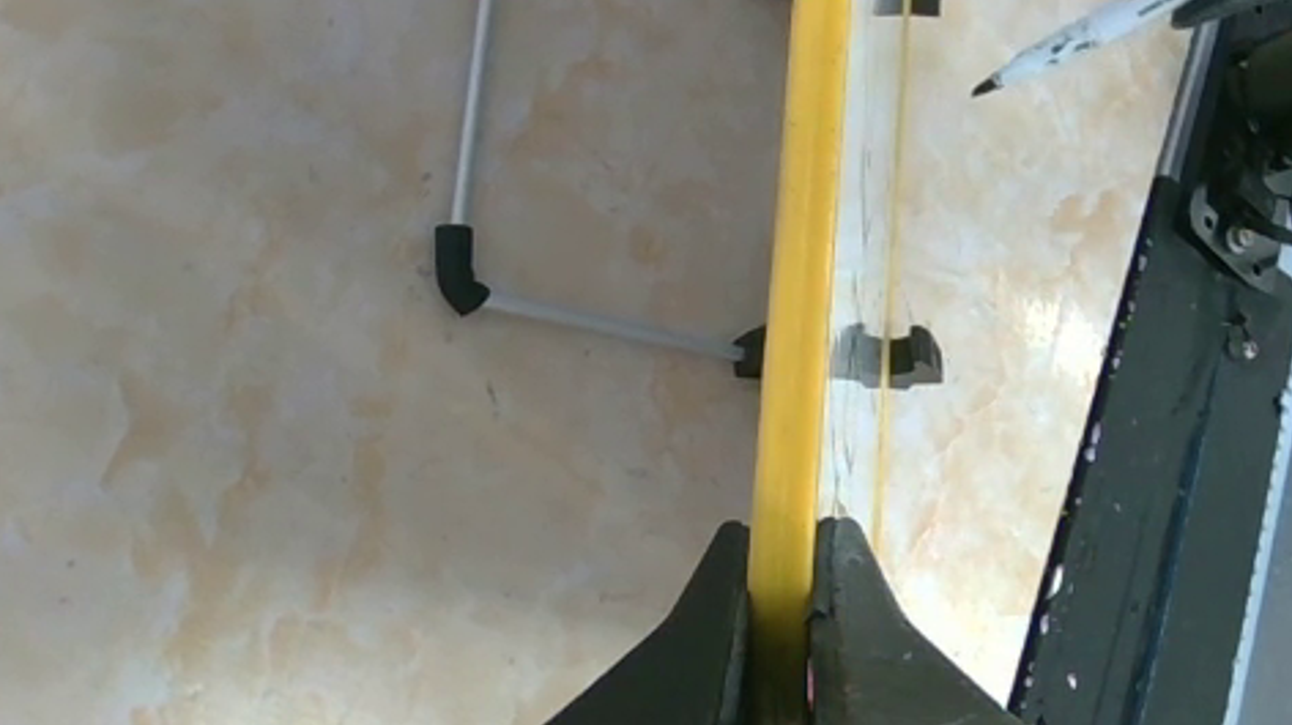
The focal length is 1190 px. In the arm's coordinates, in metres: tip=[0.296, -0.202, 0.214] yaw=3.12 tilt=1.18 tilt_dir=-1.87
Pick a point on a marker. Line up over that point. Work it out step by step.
Marker: at (1142, 6)
Where the gripper would land: (371, 609)
Gap right in the image ≈ 0.142 m
Gap up in the image ≈ 0.150 m
Image right, in the arm's axes = (cos(yaw), sin(yaw)) = (cos(3.12), sin(3.12)) = (-1.000, 0.022)
Image up, in the arm's axes = (-sin(yaw), cos(yaw)) = (-0.022, -1.000)
Move = gap right · image right + gap up · image up = 0.142 · (-1.000, 0.022) + 0.150 · (-0.022, -1.000) = (-0.145, -0.147) m
Goal = tip + move = (0.296, -0.202) + (-0.145, -0.147) = (0.151, -0.349) m
Distance to move = √((-0.145)² + (-0.147)²) = 0.206 m
Lined up before the move (within 0.02 m)? 0.206 ≥ 0.02, so no
